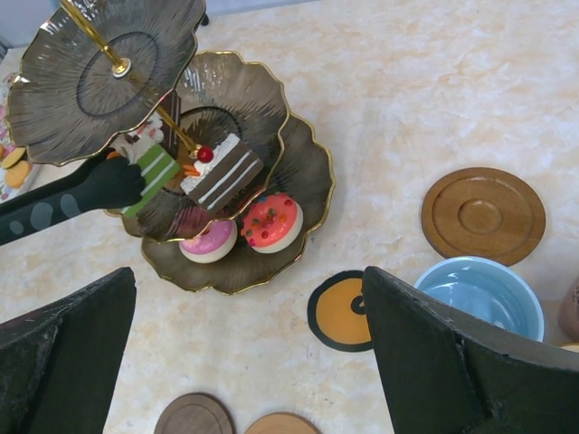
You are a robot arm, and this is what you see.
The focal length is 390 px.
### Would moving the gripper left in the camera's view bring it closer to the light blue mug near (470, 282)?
No.

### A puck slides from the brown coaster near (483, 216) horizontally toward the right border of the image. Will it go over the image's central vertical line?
No.

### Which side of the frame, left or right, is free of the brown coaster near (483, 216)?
Left.

